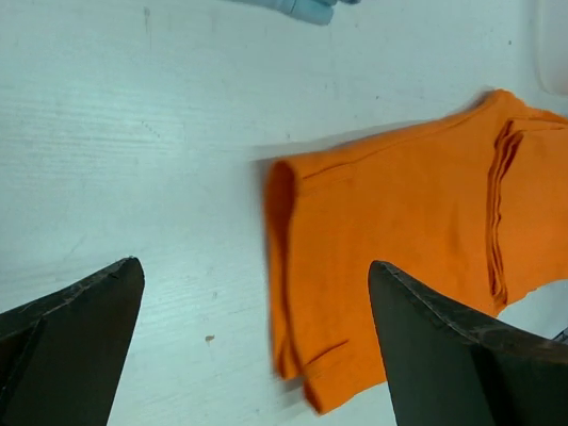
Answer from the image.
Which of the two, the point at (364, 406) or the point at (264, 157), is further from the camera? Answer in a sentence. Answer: Checking the point at (364, 406) against the point at (264, 157), the farther from the camera turns out to be the point at (364, 406).
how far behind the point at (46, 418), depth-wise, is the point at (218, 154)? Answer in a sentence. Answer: The depth of the point at (218, 154) exceeds that of the point at (46, 418) by 18.7 centimeters.
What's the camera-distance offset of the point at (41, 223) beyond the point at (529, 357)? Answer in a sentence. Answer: Behind the point at (529, 357), at a greater camera distance, sits the point at (41, 223), by 14.0 centimeters.
